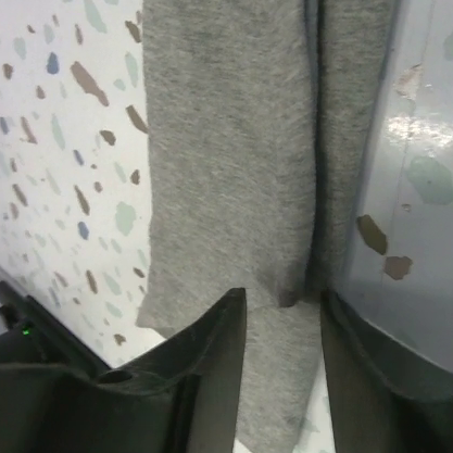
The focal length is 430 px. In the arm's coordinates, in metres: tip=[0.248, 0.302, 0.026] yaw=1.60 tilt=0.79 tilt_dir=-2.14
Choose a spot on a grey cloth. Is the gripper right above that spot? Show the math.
Grey cloth: at (227, 73)
Spot straight below the gripper: (287, 293)
Offset right in the picture ≈ -0.024 m
Offset up in the picture ≈ 0.072 m
Picture right, in the arm's axes = (cos(yaw), sin(yaw)) = (cos(1.60), sin(1.60)) = (-0.029, 1.000)
Picture up, in the arm's axes = (-sin(yaw), cos(yaw)) = (-1.000, -0.029)
Move = offset right × picture right + offset up × picture up = -0.024 × (-0.029, 1.000) + 0.072 × (-1.000, -0.029) = (-0.071, -0.026) m
Target = tip + move = (0.248, 0.302) + (-0.071, -0.026) = (0.177, 0.276) m
Length of the move = √((-0.071)² + (-0.026)²) = 0.076 m
Lined up (within 0.02 m)? 0.076 ≥ 0.02, so no
